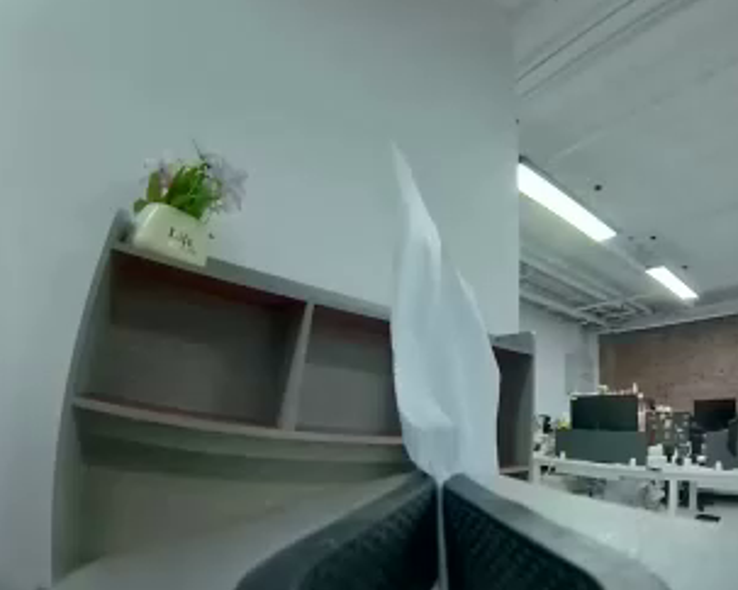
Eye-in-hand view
Q: I'm checking: the point at [412, 106] further than 2000 millimeters from the camera? Write 1 for yes and 0 for no.
A: 0
Q: Distance between the point at [617, 206] and the point at [724, 483] please
Give it in mm. A rough figure will do.
A: about 2470 millimeters
Q: Quick sanity check: the point at [617, 206] more than 2200 millimeters out from the camera? Write 1 for yes and 0 for no.
A: 1
